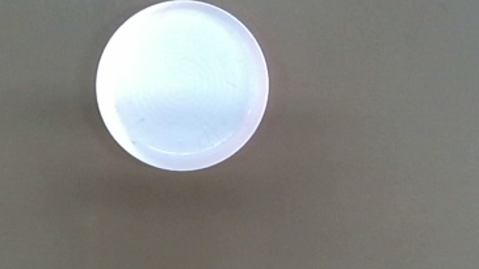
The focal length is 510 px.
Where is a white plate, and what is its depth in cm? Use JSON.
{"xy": [181, 80], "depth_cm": 55.9}
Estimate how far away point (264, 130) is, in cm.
57.8
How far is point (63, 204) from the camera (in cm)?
58.7
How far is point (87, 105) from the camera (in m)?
0.56
